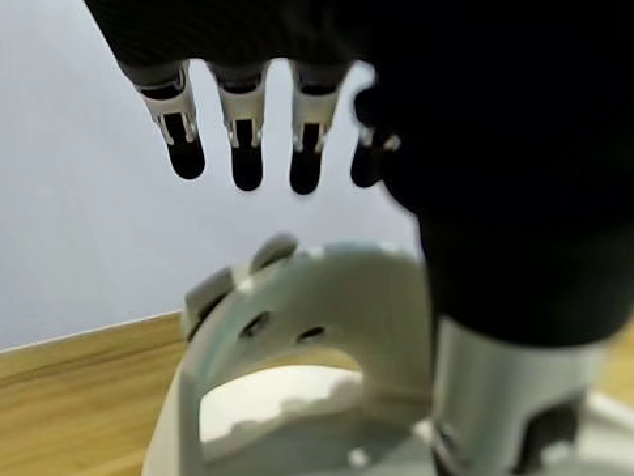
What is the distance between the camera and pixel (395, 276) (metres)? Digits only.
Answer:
0.127
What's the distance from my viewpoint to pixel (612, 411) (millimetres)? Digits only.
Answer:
159
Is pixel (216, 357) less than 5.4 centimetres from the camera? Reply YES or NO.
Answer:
NO
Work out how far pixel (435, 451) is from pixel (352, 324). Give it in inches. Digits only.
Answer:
2.3
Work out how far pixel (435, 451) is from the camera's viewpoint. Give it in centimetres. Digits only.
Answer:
7.6
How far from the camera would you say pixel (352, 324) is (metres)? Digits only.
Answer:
0.131
